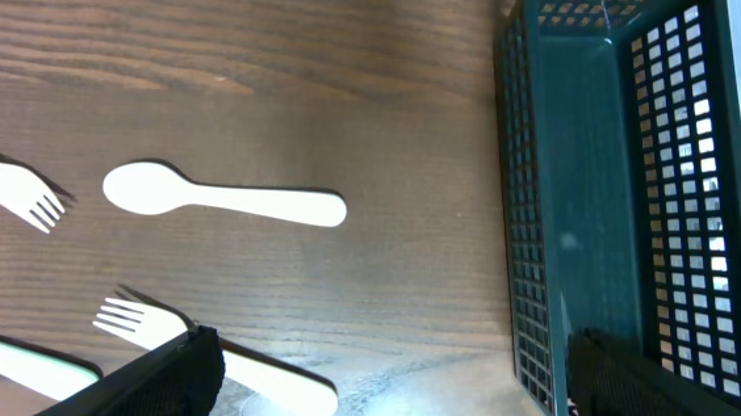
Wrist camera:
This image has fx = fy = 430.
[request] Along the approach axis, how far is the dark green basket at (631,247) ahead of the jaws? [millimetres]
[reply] About 203mm.
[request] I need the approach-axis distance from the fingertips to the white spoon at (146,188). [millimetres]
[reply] About 187mm.
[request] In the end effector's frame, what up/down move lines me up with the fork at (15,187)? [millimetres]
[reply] Down by 40mm.
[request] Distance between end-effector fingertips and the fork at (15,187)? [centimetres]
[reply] About 30.2cm.
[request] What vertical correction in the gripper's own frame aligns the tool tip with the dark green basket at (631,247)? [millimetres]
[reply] Down by 102mm.
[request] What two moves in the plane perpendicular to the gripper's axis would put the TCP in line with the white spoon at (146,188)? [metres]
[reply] Left by 0.163m, down by 0.046m.
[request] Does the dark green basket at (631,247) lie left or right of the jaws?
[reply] Right.
